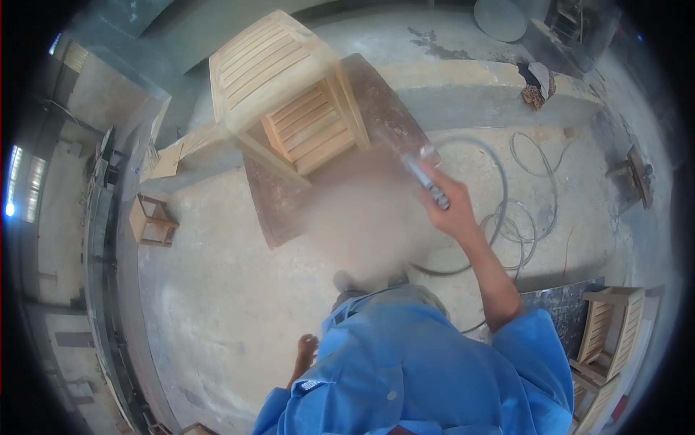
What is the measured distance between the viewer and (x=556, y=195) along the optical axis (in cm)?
111.2

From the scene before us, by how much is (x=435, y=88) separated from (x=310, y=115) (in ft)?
2.431

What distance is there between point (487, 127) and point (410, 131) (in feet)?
3.522

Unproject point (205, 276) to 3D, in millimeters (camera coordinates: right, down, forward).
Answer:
(-1356, 536, 1711)

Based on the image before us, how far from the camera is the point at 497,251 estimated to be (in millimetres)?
1198

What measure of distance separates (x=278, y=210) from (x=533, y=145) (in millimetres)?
1850

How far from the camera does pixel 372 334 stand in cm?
33.7

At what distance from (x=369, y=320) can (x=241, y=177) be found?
5.201ft

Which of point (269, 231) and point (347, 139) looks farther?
point (269, 231)

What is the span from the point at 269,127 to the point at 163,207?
225.7 cm

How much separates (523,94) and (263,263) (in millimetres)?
2164

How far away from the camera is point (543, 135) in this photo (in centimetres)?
121.4

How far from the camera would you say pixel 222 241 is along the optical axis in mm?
1682

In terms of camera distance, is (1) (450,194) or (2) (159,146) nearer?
(1) (450,194)

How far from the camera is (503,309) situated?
28.4cm

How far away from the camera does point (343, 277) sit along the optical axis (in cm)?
137.5

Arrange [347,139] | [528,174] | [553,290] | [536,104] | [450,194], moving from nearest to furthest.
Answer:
1. [450,194]
2. [347,139]
3. [553,290]
4. [536,104]
5. [528,174]

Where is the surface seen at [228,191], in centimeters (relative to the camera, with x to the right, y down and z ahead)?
(-101.5, -23.2, 165.2)

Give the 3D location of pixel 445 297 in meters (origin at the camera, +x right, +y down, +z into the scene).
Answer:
(0.579, 0.477, 1.209)

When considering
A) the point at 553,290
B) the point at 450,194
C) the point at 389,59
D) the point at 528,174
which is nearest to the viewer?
the point at 450,194

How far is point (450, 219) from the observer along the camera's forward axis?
1.036ft

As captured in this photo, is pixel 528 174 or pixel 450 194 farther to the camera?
pixel 528 174

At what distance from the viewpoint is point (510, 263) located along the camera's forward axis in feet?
3.701
